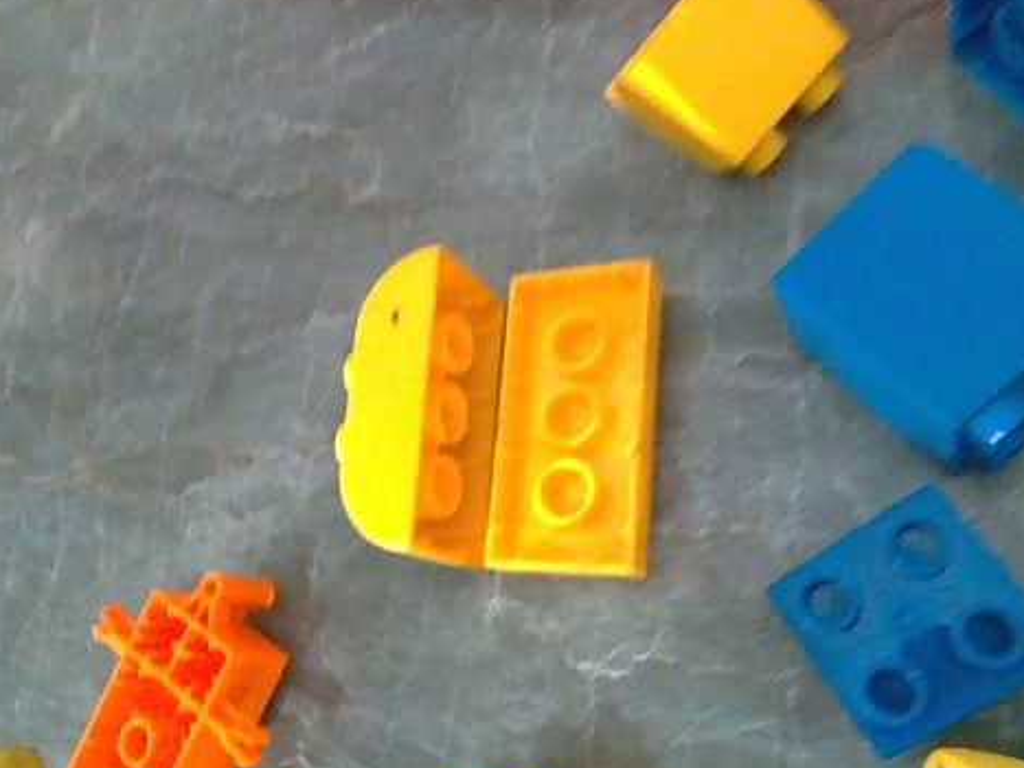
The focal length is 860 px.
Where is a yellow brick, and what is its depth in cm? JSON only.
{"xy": [746, 49], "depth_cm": 16.5}
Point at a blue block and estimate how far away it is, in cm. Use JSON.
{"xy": [950, 301], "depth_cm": 12.8}
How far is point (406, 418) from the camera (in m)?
0.172
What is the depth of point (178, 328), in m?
0.259
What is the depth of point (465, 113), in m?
0.224
